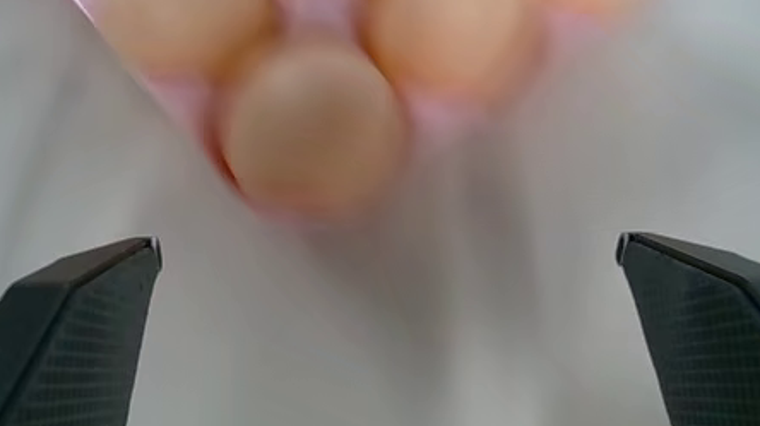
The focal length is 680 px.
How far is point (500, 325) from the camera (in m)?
0.163
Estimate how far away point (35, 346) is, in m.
0.064
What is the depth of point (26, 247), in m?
0.185
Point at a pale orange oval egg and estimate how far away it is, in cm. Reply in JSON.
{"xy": [312, 120], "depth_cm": 14.8}
